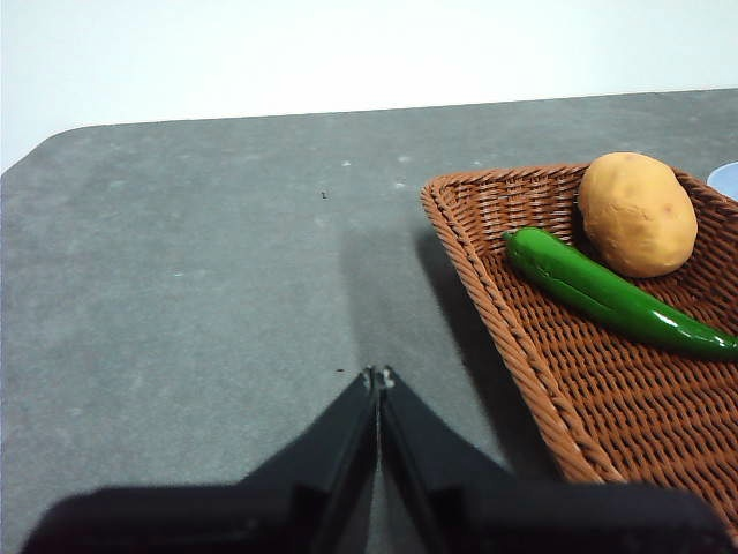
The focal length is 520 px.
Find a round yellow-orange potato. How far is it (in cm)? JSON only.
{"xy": [637, 212], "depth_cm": 33.1}
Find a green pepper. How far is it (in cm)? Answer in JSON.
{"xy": [601, 290], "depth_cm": 30.6}
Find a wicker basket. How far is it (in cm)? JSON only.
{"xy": [518, 346], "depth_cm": 22.3}
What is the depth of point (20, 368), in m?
0.31
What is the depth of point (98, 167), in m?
0.58
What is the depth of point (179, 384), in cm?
29.9
